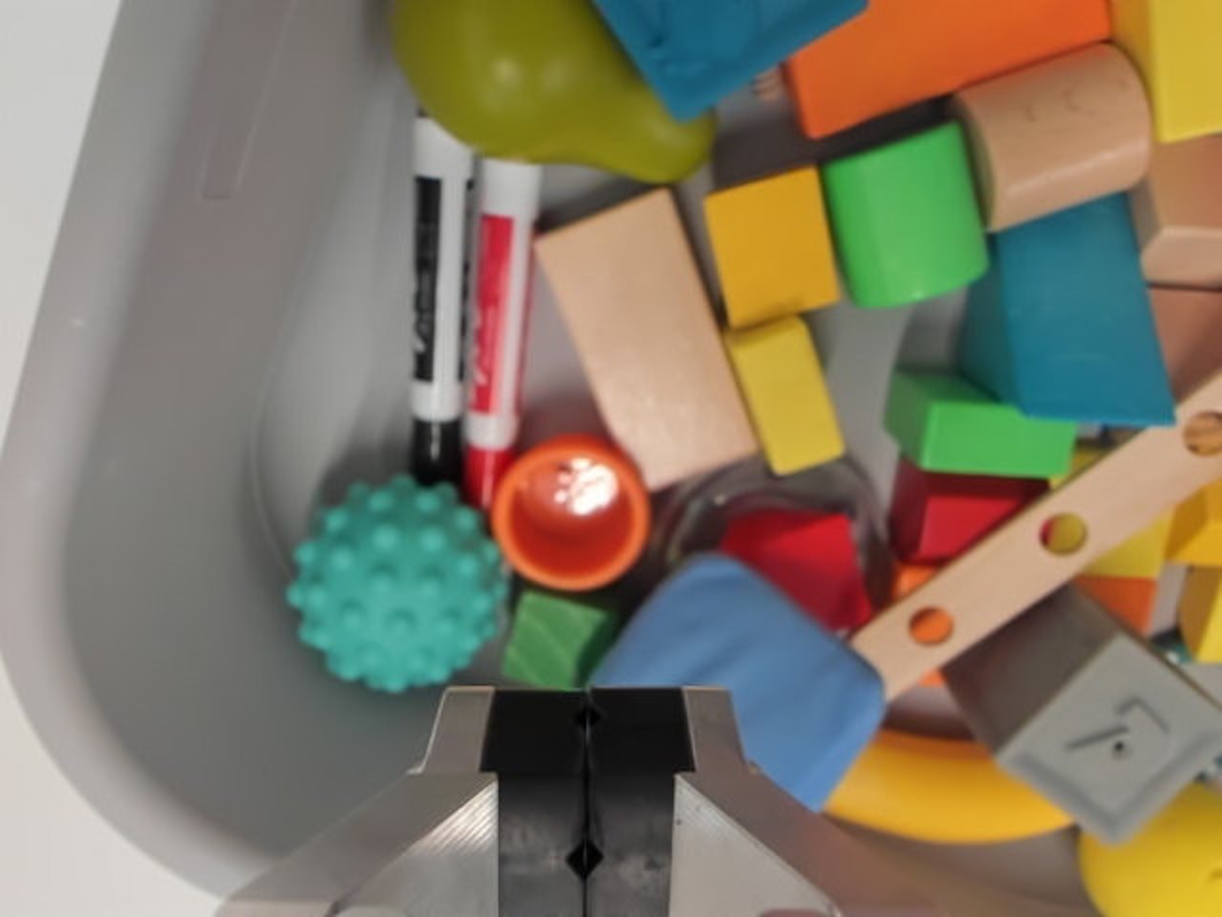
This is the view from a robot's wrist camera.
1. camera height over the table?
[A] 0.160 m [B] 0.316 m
B
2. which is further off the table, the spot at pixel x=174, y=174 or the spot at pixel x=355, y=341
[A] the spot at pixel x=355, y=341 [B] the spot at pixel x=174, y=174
B
